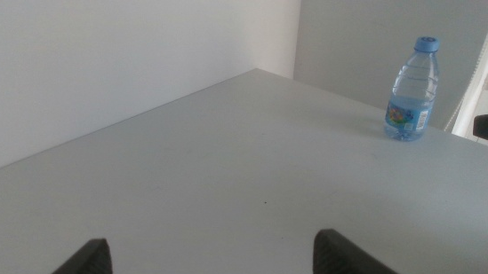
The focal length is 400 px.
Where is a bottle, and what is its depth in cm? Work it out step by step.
Location: (413, 91)
Edges: (401, 140), (427, 36)
Size in the image = sqrt((427 - 401)^2 + (140 - 36)^2) = 107 px
Real size ≈ 16.7 cm
Depth = focal length * real size / size in the image = 400 * 16.7 / 107 = 62.4 cm
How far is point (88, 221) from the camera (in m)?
0.539
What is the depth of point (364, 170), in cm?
60.8
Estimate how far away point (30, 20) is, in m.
0.580
